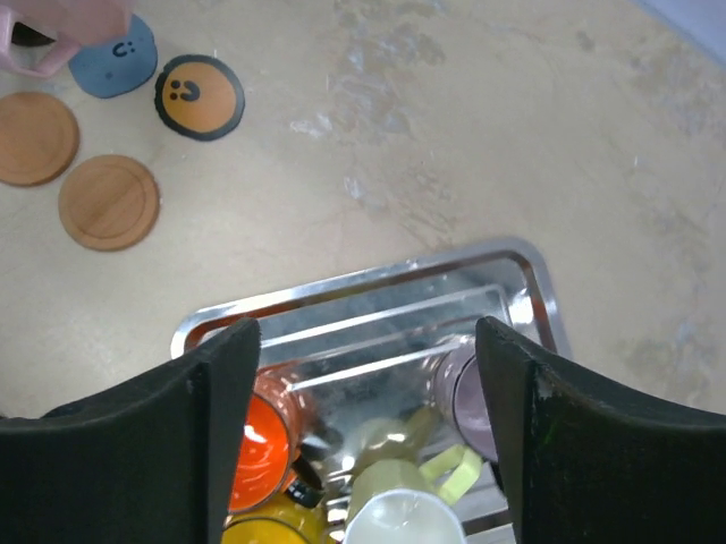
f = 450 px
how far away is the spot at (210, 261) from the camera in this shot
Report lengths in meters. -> That's 0.413 m.
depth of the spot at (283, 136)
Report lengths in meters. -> Maybe 0.429 m.
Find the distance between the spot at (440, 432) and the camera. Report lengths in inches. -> It's about 16.0 in away.
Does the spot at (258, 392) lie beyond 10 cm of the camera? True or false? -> true
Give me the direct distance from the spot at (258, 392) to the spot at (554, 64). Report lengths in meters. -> They're about 0.426 m apart.
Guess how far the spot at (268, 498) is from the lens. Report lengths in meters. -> Estimated at 0.309 m.
